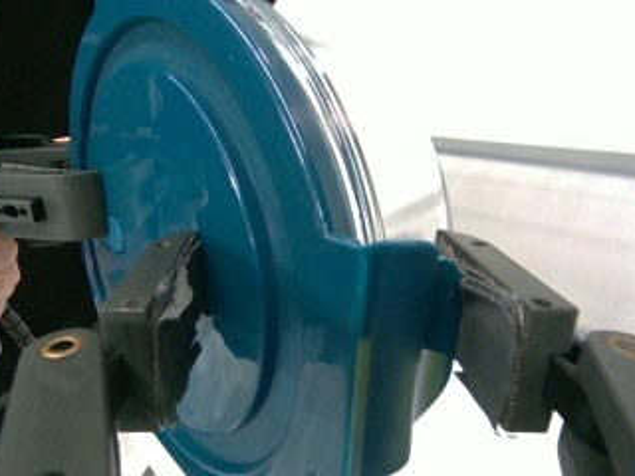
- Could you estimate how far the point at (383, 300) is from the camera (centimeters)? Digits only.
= 6.6
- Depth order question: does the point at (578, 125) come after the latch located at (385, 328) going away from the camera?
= Yep
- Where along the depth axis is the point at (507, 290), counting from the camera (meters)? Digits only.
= 0.075
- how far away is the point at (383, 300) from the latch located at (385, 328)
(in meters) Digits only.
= 0.005
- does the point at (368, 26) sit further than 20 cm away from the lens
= Yep
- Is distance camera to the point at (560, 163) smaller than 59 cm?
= Yep
